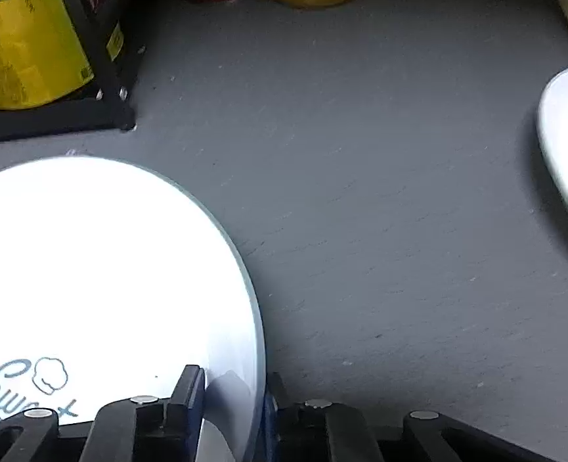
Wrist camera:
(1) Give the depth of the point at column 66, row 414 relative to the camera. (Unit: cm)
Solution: About 16.9 centimeters
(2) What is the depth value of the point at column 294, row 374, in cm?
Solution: About 19.5 centimeters
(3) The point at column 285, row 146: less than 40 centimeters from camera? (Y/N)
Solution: Y
